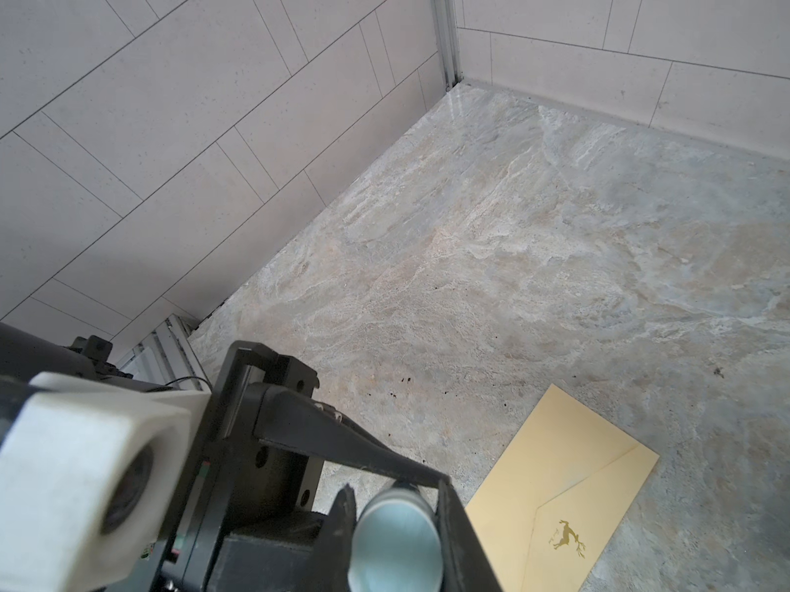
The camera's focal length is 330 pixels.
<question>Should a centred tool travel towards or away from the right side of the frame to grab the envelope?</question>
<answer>Towards</answer>
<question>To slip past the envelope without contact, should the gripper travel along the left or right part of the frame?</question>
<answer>Left</answer>
